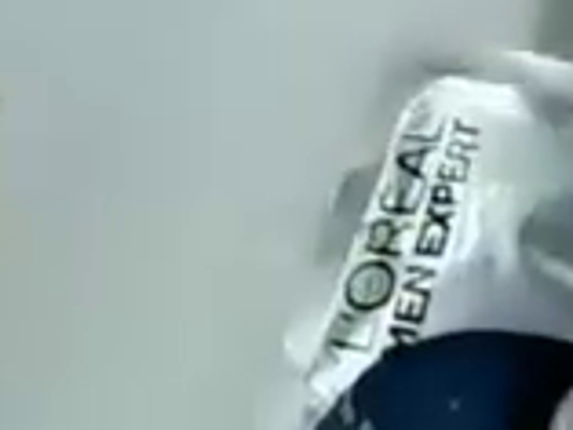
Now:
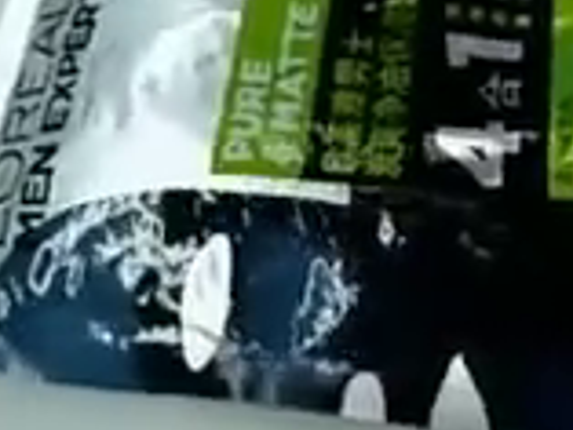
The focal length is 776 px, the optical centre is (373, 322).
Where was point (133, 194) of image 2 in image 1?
[510, 334]
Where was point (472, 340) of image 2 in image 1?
out of view
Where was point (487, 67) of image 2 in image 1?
out of view
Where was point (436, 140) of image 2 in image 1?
out of view
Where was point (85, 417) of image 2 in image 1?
out of view
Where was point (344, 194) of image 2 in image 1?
out of view
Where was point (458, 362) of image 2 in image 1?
out of view
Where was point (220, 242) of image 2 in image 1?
out of view
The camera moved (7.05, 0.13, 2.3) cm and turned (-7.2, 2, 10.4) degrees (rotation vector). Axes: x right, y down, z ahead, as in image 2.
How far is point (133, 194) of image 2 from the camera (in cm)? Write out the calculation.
Match in image 1: (510, 334)
Lens distortion: too large to triangulate
Depth ≈ 14.8 cm
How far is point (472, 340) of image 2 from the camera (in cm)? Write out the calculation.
Match in image 1: out of view, so can't triangulate
Depth ≈ 13.8 cm
